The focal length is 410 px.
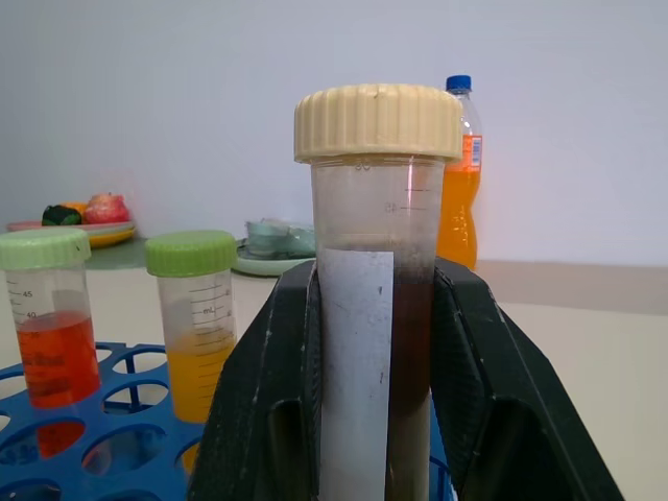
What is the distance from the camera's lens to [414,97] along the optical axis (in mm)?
68

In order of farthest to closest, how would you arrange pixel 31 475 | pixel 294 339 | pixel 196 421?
pixel 196 421 > pixel 31 475 > pixel 294 339

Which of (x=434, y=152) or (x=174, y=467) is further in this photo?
(x=174, y=467)

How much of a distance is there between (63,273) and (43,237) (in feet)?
0.054

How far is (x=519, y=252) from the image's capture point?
22.21 inches

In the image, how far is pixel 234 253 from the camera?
6.34 inches

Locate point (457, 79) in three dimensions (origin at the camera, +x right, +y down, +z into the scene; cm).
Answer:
(14.9, -20.2, 48.3)

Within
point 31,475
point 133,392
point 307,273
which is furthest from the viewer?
point 133,392

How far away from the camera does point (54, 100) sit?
81.0 cm

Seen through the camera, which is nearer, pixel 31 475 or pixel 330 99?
pixel 330 99

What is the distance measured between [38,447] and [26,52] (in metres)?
0.942

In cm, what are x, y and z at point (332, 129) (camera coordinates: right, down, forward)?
(0.0, -2.1, 7.0)

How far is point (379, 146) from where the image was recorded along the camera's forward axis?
6.9 centimetres

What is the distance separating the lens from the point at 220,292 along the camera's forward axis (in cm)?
15.8

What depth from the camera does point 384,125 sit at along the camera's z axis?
6.8 centimetres

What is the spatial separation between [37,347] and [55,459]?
0.050 meters

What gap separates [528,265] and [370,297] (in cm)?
53.6

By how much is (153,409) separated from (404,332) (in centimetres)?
14.0

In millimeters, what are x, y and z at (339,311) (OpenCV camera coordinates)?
(2, 11, 78)

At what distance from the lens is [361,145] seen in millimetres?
69

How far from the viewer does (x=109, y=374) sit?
0.651 feet

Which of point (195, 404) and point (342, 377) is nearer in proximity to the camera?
point (342, 377)
